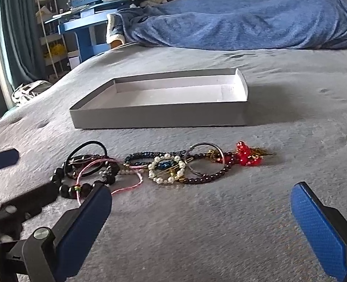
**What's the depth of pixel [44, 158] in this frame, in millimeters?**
approx. 300 millimeters

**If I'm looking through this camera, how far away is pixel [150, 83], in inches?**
approx. 19.4 inches

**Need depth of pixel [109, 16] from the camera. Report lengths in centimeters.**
approx. 108.8 centimeters

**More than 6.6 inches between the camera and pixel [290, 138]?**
yes

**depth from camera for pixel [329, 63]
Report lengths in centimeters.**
approx. 58.1 centimeters

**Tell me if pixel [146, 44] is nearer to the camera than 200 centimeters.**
yes

